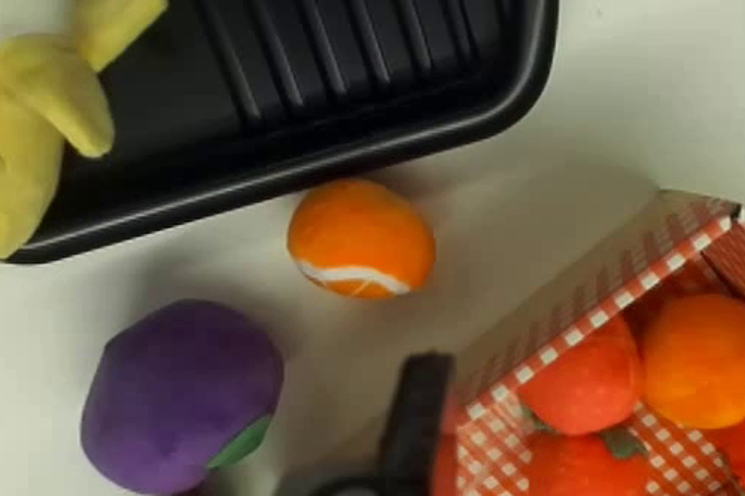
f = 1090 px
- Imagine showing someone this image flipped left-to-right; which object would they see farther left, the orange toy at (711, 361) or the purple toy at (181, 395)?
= the orange toy
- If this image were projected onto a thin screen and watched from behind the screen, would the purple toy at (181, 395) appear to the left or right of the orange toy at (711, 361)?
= right
